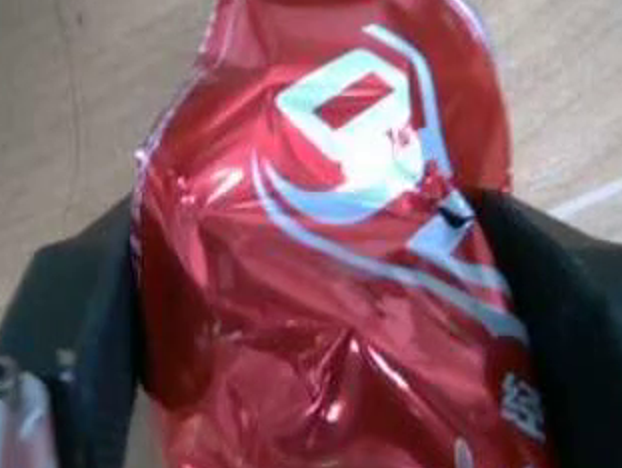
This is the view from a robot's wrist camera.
From the viewpoint of this photo, pixel [395, 107] is 12.8 cm away.
From the viewpoint of this photo, pixel [313, 37] is 12.8 cm away.
From the viewpoint of this photo, pixel [263, 81] is 12.4 cm away.
From the viewpoint of this photo, pixel [447, 233] is 12.6 cm away.
From the viewpoint of this photo, pixel [95, 55] is 17.1 cm away.
From the viewpoint of this photo, pixel [415, 141] is 12.8 cm away.
